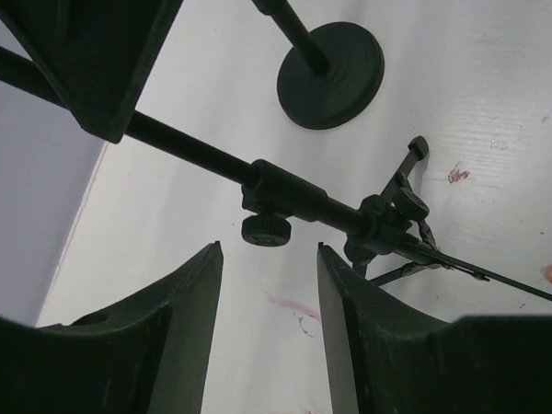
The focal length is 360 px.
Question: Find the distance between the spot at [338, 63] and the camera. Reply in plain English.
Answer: The spot at [338, 63] sits about 33.9 cm away.

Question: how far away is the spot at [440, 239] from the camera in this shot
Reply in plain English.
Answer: Somewhere near 27.2 cm.

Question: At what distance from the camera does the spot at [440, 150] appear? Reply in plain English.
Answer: The spot at [440, 150] sits about 28.8 cm away.

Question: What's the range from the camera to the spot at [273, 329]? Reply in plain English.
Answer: Around 32.7 cm.

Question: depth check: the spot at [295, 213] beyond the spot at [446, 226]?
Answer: No.

